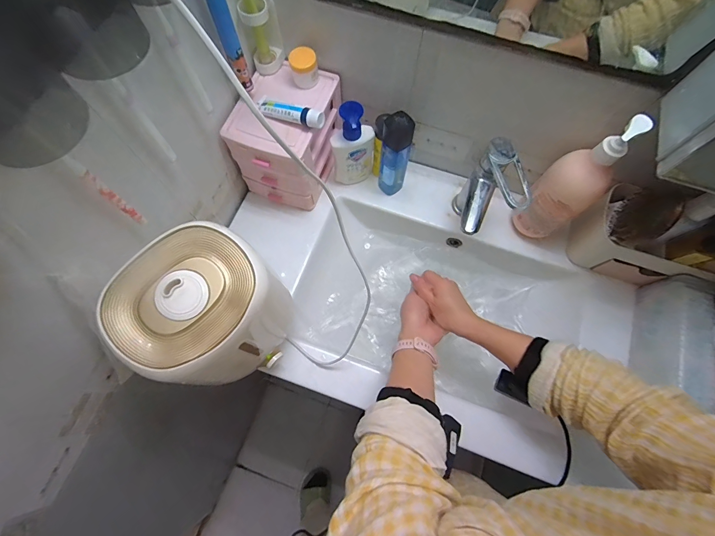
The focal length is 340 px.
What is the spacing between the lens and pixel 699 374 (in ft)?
1.47

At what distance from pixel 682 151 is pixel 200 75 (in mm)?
578

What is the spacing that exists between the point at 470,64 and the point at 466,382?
1.659 ft

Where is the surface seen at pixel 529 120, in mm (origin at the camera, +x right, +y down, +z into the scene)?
(251, -217, 492)

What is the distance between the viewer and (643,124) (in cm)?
37.8

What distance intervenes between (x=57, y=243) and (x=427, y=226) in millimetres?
526

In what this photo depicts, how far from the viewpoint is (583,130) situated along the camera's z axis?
1.525 feet

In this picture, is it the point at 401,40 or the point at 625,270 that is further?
the point at 625,270

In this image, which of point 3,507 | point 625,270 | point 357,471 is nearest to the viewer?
point 357,471

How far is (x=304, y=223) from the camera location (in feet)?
2.06

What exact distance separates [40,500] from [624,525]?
2.040 ft

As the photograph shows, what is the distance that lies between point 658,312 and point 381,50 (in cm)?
57.5

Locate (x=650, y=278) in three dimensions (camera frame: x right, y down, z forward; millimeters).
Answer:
(469, 16, 538)

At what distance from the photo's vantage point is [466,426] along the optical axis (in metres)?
0.53

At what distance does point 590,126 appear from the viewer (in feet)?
1.49

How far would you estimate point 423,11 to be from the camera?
0.76 meters

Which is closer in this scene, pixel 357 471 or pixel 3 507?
pixel 357 471

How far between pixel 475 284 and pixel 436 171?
23.7 cm

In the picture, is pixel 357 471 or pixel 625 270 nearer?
pixel 357 471

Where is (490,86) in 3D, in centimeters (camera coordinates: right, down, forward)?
(18.5, -25.3, 46.7)

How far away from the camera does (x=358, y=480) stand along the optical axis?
12.02 inches

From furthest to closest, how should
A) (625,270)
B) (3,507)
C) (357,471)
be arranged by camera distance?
(625,270) > (3,507) > (357,471)

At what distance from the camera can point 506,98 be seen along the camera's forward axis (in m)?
0.48
